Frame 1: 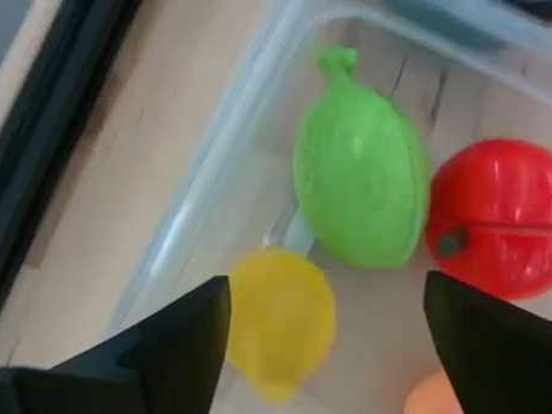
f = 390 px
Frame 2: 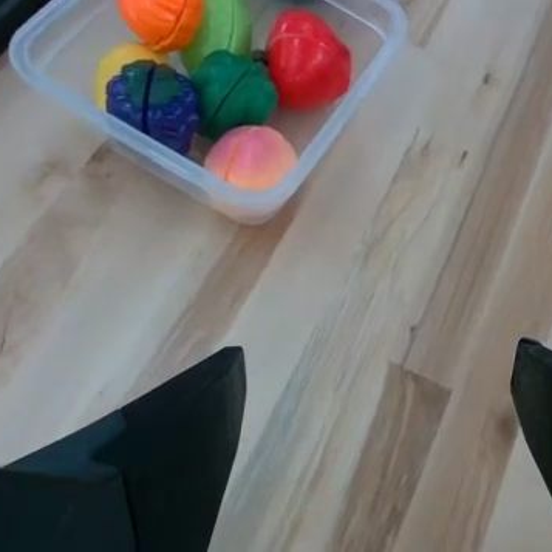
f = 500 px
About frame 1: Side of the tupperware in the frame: right.
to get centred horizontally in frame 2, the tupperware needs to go right.
